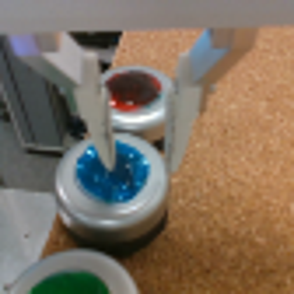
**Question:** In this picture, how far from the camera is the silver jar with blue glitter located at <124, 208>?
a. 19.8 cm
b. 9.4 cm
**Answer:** a

